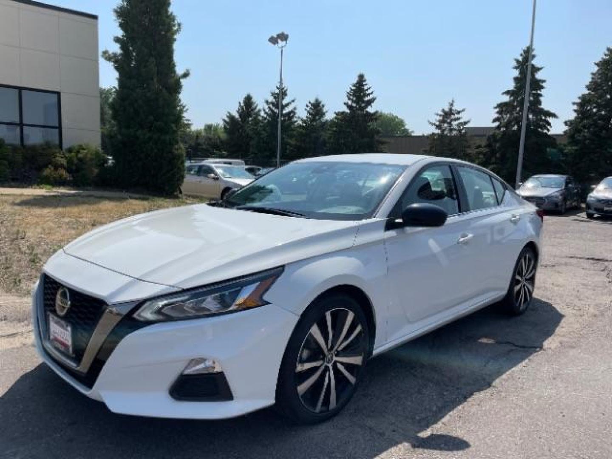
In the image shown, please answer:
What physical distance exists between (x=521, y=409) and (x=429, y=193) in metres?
1.72

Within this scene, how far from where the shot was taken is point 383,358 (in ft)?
13.9

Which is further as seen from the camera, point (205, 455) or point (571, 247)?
point (571, 247)

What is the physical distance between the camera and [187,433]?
9.71ft

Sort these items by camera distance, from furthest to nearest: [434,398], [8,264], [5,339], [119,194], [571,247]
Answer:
[119,194] > [571,247] > [8,264] > [5,339] > [434,398]

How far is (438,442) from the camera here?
3.00m

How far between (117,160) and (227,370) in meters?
15.2

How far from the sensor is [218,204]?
4.48m

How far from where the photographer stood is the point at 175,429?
9.82ft

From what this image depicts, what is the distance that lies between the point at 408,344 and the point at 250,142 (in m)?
49.2

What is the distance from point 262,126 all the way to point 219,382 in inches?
1909

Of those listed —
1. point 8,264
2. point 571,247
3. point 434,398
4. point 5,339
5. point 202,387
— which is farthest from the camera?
point 571,247

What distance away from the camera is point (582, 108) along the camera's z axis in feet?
101

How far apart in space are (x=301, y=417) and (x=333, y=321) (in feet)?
1.90

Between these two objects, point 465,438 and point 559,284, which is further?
point 559,284

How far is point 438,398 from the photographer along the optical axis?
3576mm

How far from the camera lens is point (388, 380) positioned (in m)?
3.83

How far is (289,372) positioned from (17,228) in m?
7.04

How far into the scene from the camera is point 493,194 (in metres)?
5.19

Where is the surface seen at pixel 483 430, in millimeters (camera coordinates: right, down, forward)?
(1070, 1208, 3156)

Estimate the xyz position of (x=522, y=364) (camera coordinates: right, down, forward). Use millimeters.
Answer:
(1741, 1085, 4219)

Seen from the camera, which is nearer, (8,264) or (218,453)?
(218,453)

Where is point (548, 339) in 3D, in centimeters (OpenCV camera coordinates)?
(225, 102, 485)
